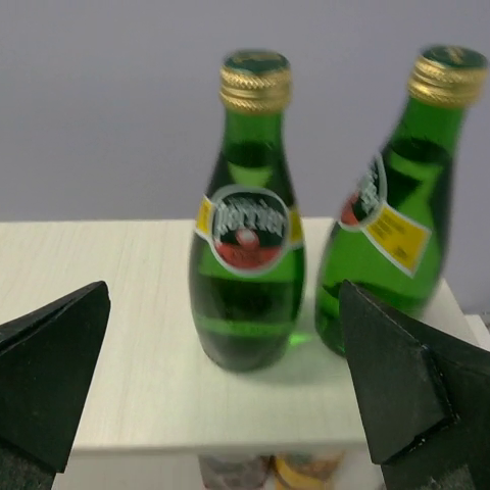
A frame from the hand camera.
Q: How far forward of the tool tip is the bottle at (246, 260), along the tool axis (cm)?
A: 3.2 cm.
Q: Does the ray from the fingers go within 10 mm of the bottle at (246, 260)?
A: No.
